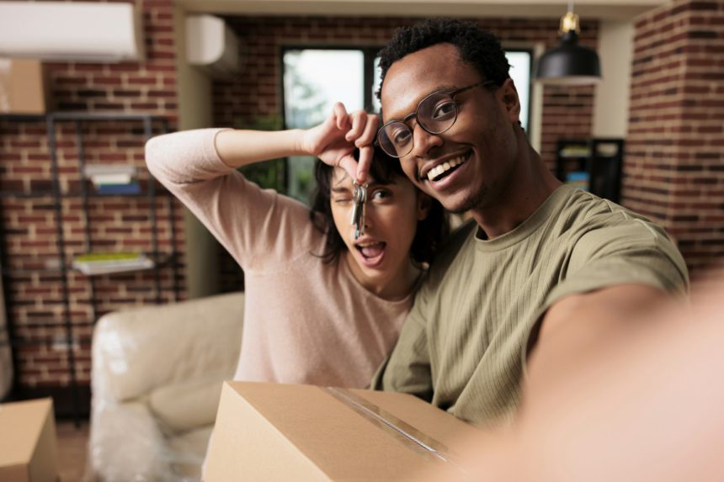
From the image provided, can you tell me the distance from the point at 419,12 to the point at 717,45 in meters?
1.87

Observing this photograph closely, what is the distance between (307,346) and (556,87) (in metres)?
4.22

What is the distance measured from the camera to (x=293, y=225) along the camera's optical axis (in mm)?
1332

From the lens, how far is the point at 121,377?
2.23 meters

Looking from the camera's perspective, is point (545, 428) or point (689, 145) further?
point (689, 145)

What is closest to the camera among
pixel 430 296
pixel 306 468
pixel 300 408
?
pixel 306 468

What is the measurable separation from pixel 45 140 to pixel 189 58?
105cm

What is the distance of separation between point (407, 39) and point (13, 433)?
1520 mm

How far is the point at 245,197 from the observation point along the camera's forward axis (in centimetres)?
129

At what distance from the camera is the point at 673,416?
0.35m

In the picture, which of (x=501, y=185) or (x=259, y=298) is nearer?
(x=501, y=185)

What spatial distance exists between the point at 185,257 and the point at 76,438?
1211mm

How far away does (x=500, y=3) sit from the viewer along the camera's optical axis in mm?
3434

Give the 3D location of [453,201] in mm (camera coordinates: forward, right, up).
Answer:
(899, 151, 66)

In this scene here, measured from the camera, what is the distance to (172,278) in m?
3.47

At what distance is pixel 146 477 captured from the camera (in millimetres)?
1823

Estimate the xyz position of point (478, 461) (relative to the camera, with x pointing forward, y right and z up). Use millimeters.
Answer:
(470, 101, -191)

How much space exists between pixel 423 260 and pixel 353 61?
12.4 ft

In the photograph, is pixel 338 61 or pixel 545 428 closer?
pixel 545 428

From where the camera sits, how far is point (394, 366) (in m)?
1.13

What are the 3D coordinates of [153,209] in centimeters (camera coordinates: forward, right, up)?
(327, -125, 19)

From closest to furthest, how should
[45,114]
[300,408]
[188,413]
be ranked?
[300,408], [188,413], [45,114]

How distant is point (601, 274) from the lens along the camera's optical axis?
1.58 ft
